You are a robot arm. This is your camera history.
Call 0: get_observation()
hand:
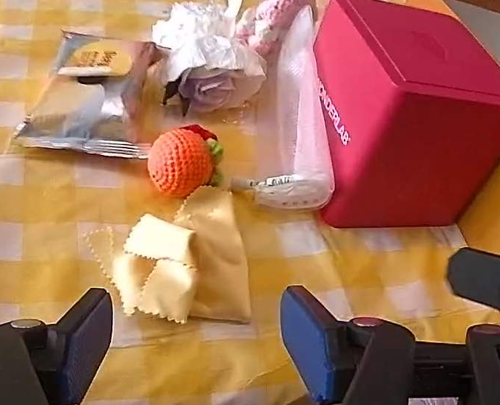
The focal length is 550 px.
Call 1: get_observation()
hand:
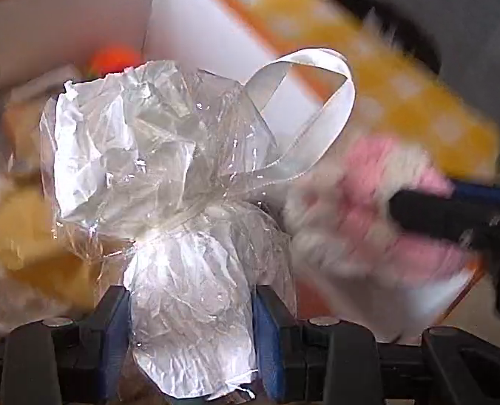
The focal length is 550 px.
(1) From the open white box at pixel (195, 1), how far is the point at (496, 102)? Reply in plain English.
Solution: A straight line from the open white box at pixel (195, 1) to the point at (496, 102) would be 109.0 cm long.
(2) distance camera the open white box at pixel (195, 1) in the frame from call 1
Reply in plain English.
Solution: The z-distance from the camera to the open white box at pixel (195, 1) in the frame from call 1 is 34.3 cm.
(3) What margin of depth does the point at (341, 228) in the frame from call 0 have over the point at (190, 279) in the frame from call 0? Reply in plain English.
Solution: Measured from the camera, the point at (341, 228) in the frame from call 0 sits behind the point at (190, 279) in the frame from call 0 by 10.1 cm.
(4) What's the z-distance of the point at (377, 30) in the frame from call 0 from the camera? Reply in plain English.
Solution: Along the camera's viewing axis, the point at (377, 30) in the frame from call 0 is 32.9 cm out.
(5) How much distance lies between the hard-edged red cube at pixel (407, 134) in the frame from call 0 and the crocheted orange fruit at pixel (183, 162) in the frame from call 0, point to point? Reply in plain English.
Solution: The distance from the hard-edged red cube at pixel (407, 134) in the frame from call 0 to the crocheted orange fruit at pixel (183, 162) in the frame from call 0 is 13.2 cm.
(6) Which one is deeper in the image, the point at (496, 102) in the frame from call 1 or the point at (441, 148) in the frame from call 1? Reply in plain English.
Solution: Between the point at (441, 148) in the frame from call 1 and the point at (496, 102) in the frame from call 1, the more distant from the lens is the point at (496, 102) in the frame from call 1.
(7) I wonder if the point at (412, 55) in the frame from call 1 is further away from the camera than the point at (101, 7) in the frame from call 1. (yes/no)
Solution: yes
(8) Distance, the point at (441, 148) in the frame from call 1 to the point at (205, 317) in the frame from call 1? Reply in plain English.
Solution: Between the point at (441, 148) in the frame from call 1 and the point at (205, 317) in the frame from call 1, the distance is 34.4 cm.
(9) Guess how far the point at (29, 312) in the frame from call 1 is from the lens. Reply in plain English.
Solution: The camera depth at the point at (29, 312) in the frame from call 1 is 22.0 cm.
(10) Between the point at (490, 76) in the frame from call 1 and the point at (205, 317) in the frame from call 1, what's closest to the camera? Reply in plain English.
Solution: Of the two, the point at (490, 76) in the frame from call 1 and the point at (205, 317) in the frame from call 1, the one nearest the camera is the point at (205, 317) in the frame from call 1.
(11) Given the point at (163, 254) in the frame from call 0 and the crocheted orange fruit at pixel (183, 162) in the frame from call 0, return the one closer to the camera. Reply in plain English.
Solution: Of the point at (163, 254) in the frame from call 0 and the crocheted orange fruit at pixel (183, 162) in the frame from call 0, the one in front from the camera's view is the point at (163, 254) in the frame from call 0.
